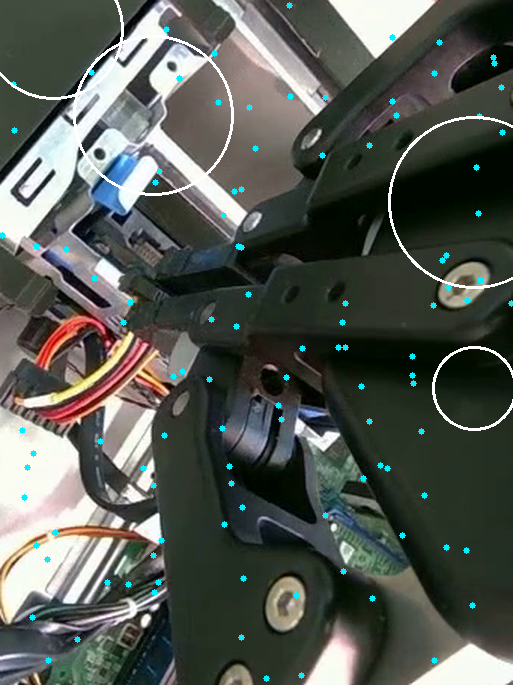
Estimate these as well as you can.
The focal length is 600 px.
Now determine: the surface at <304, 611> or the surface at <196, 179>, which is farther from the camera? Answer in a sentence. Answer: In this photo, of the surface at <304, 611> and the surface at <196, 179>, the more distant one is the surface at <196, 179>.
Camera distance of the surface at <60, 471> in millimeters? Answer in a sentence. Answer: The image puts the surface at <60, 471> at a depth of 301 mm.
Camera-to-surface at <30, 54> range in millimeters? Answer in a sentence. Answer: Measured from the camera, the surface at <30, 54> is 133 mm away.
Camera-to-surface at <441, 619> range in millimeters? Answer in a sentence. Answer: From where the picture was taken, the surface at <441, 619> is about 66 mm away.
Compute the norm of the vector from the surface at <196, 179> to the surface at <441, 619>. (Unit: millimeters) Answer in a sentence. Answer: The 3D distance between the surface at <196, 179> and the surface at <441, 619> comes to 141 mm.
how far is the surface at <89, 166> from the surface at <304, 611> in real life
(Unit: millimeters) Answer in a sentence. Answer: The vector from the surface at <304, 611> to the surface at <89, 166> has a length of 125 mm.
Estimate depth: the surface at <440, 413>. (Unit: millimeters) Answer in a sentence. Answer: The camera sees the surface at <440, 413> at a depth of 70 mm.
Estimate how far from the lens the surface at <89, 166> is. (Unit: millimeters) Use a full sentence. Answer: The distance from the camera to the surface at <89, 166> comes out to 154 mm.
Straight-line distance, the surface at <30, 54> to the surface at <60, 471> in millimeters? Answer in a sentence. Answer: From the surface at <30, 54> to the surface at <60, 471> it is 220 mm.
